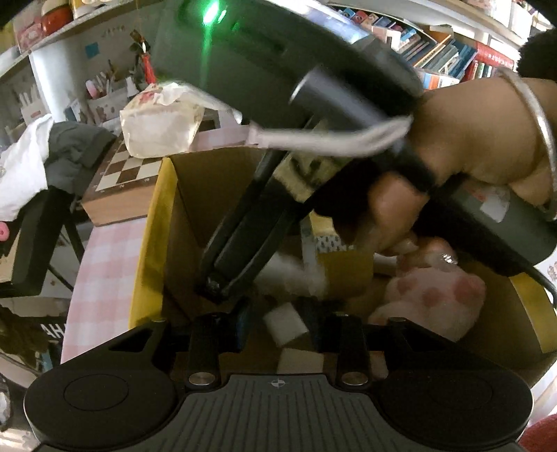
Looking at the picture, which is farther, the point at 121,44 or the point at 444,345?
the point at 121,44

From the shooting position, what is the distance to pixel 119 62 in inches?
18.02

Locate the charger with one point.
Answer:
(283,323)

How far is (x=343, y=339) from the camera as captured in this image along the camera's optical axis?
79 mm

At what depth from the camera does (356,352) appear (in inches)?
2.77

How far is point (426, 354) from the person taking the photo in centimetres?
6.4

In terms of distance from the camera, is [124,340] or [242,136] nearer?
[124,340]

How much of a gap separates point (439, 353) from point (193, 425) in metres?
0.07

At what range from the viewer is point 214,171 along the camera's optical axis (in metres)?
0.20

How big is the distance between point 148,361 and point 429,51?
2.304 feet

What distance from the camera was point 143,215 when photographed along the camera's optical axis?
29.6 cm

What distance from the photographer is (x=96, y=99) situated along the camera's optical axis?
1.423ft

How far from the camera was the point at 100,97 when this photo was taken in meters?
0.44

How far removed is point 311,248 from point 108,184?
26.9 centimetres

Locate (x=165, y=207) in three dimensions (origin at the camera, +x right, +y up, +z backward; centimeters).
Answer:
(-7.6, 2.2, -15.9)

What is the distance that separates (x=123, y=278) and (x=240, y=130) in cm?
31.3

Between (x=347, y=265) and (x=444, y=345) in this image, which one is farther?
(x=347, y=265)

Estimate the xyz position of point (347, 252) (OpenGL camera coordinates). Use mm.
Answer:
(46, -8, -171)
